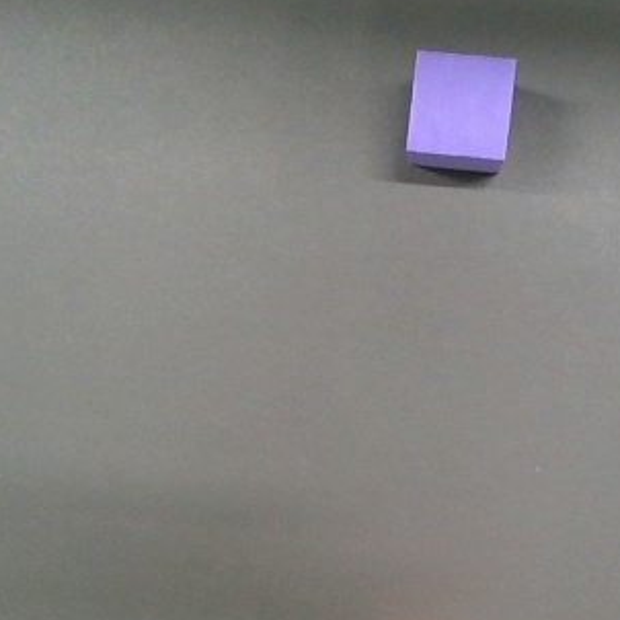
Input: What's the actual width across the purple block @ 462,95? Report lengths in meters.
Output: Maybe 0.061 meters.
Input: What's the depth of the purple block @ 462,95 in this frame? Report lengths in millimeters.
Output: Estimated at 480 millimeters.
